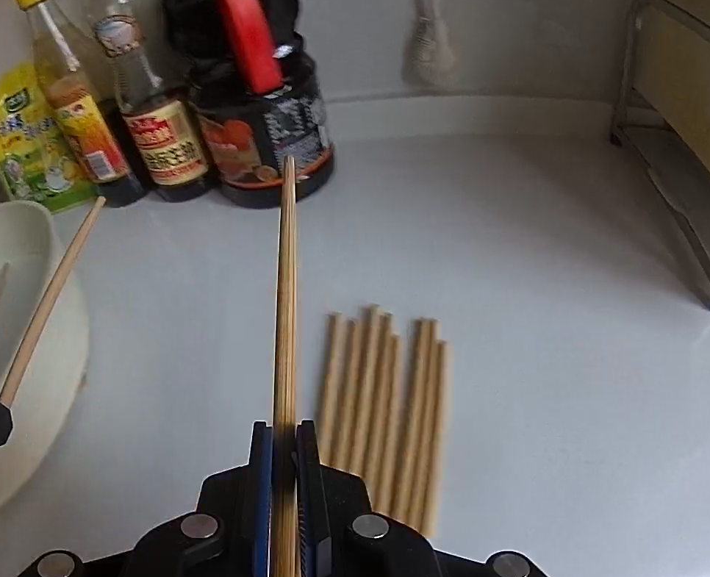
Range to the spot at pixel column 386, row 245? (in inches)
12.7
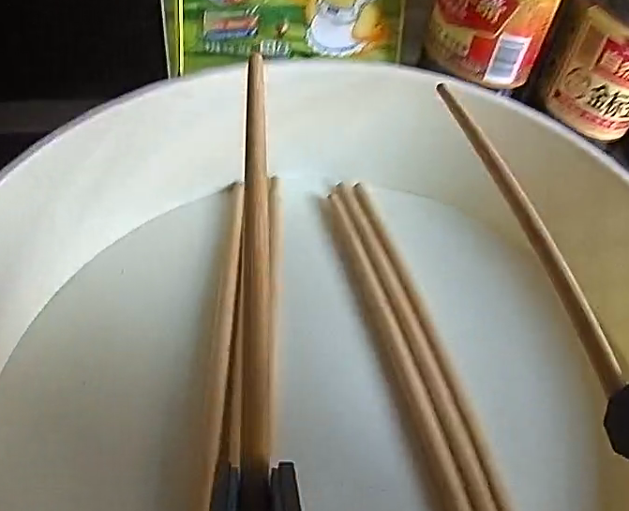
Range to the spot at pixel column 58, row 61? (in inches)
10.5
